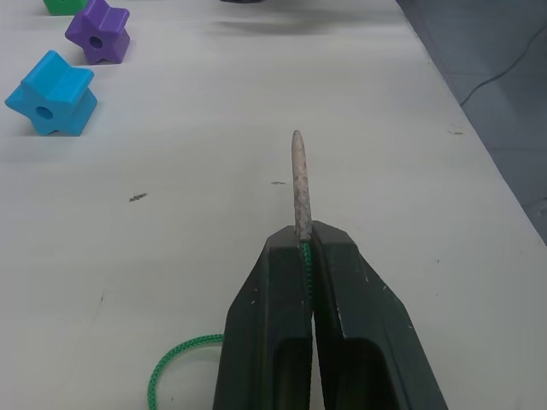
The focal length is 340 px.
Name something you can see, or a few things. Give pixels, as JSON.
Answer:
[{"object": "green cord", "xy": [168, 354]}]

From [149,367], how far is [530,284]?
139mm

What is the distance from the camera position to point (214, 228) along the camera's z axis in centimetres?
14.3

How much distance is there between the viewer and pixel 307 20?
25.4cm

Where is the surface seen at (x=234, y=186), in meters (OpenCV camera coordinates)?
(-0.018, -0.008, 0.156)

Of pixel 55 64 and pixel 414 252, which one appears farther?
pixel 55 64

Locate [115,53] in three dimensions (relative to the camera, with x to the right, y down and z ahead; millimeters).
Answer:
(-104, -100, 220)

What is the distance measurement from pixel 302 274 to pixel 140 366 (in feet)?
0.25

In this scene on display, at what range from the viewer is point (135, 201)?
15.4 centimetres

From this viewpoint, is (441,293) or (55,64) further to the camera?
(55,64)

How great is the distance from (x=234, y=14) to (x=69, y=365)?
0.833 feet

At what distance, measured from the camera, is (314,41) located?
23.4 centimetres

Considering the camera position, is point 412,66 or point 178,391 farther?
point 412,66

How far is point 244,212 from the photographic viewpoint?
0.484ft

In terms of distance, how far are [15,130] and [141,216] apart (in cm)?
10.7

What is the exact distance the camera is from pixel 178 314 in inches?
4.74

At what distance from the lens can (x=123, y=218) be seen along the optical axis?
0.487 feet

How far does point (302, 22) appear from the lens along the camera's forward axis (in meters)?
0.25
